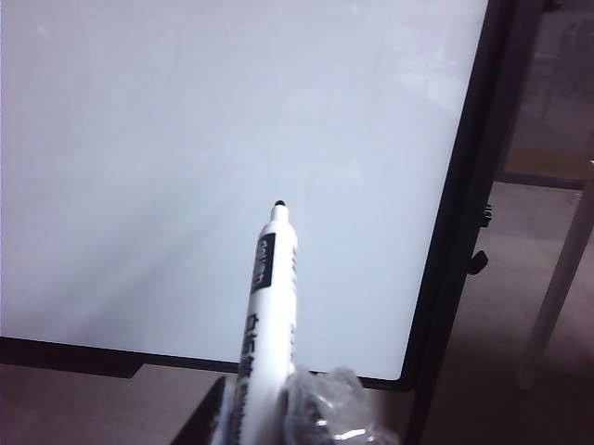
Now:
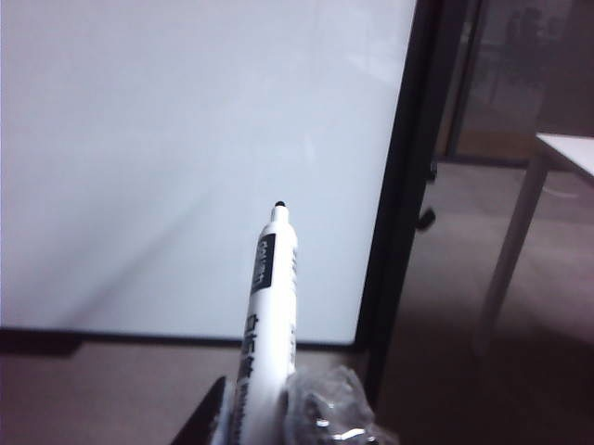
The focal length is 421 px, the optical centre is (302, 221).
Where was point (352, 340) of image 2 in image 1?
[398, 377]
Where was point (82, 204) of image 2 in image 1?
[148, 235]
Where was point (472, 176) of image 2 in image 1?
[522, 196]
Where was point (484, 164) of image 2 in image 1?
[534, 184]
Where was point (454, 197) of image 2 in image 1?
[502, 217]
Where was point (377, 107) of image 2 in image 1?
[432, 152]
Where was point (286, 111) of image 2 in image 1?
[342, 155]
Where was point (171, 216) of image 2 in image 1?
[228, 249]
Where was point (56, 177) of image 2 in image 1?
[126, 210]
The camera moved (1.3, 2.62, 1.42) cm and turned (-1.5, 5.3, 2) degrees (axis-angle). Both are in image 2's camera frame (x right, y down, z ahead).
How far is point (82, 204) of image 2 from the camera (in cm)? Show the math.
In image 1: (148, 235)
Lens distortion: small
Without the rotation = (148, 235) rotated by (1.5, -5.3, -2) degrees = (103, 231)
Shift in y = 231 - 204 = 27 px
Pixels from centre = 231 - 221 = 10 px
Depth = (focal length * move down - pixels from centre * move ahead) / shift = (421 * 2.62 - 10 * 1.42) / 27 = (1103.02 - 14.2) / 27 = 1088.82 / 27 = 40.3 cm
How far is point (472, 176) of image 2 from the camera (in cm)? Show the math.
In image 1: (522, 196)
Lens distortion: small
Without the rotation = (522, 196) rotated by (1.5, -5.3, -2) degrees = (474, 180)
Shift in y = 180 - 176 = 4 px, too small to triangulate
Depth by eye ≈ 289.5 cm
